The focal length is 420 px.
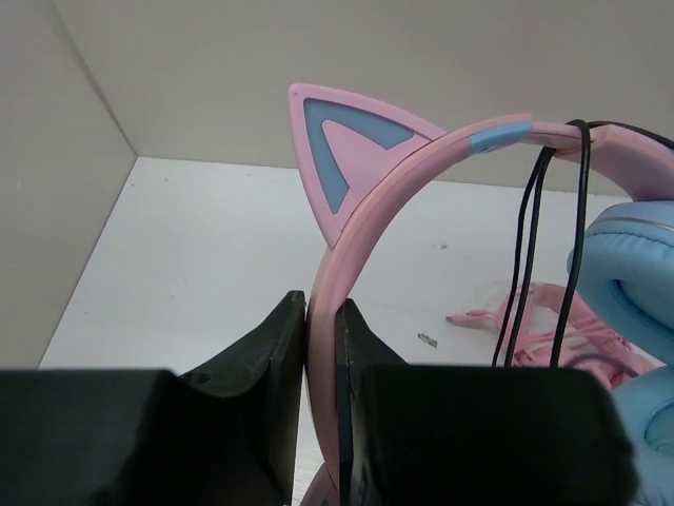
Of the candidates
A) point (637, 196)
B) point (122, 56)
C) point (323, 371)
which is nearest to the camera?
point (323, 371)

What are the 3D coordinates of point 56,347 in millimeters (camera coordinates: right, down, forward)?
(-400, 129, 583)

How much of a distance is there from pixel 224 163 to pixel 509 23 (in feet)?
1.683

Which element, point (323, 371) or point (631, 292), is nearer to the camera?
point (323, 371)

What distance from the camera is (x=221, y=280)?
646mm

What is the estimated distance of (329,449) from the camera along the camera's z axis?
132 millimetres

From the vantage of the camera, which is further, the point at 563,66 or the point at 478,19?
the point at 563,66

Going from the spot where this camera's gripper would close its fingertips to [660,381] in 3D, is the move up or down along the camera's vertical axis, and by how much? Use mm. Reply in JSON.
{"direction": "down", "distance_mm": 35}

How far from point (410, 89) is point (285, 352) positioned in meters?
0.578

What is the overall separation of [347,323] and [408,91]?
561 mm

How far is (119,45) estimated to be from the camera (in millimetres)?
582

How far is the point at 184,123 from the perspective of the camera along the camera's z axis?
2.294 feet

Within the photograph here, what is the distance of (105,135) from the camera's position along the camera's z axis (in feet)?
2.250

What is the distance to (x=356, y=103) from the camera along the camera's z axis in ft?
0.431

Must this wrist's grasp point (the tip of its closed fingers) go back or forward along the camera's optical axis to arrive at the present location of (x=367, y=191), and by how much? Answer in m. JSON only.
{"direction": "back", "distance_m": 0.019}

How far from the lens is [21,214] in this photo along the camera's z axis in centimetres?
52.6

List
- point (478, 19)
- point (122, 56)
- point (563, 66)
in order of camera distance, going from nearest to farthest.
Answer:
point (478, 19), point (563, 66), point (122, 56)

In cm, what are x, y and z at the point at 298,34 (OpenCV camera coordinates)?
(-5.1, -29.4, 54.2)

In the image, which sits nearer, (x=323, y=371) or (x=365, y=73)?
(x=323, y=371)

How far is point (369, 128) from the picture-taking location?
132 mm

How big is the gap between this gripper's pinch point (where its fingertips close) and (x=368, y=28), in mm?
491

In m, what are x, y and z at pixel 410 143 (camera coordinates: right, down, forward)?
(0.023, -0.036, 0.132)

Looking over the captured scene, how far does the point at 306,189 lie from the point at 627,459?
0.110 meters

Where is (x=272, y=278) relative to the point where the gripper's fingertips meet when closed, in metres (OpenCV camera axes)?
(-0.095, 0.018, 0.499)

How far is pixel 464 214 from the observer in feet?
2.366

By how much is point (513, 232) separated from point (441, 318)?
0.704 ft

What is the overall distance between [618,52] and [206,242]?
641 mm
